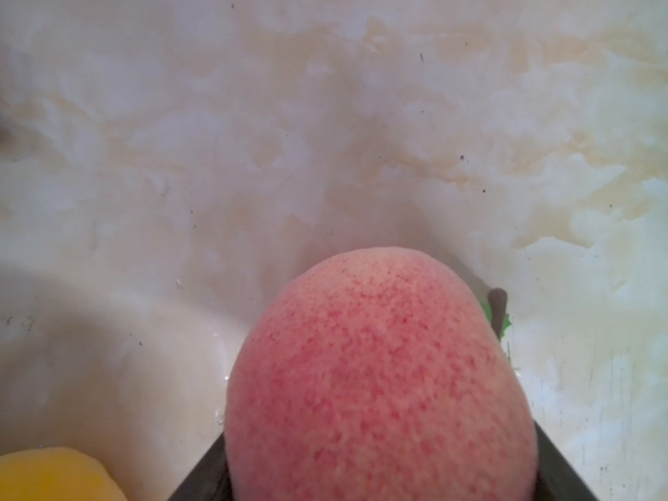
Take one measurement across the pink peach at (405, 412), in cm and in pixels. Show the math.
Actual size ≈ 5.6 cm
Edge pixels: (225, 412), (529, 412)
Size in pixels = 529 - 225 = 304 px
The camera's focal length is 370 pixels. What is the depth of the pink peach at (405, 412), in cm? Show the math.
Distance = focal length * actual size / size in pixels = 370 * 5.6 / 304 = 6.8 cm
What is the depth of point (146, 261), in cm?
11.7
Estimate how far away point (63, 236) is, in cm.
11.5
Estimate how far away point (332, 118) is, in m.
0.12
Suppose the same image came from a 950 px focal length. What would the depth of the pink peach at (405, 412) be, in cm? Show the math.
Distance = focal length * actual size / size in pixels = 950 * 5.6 / 304 = 17.5 cm
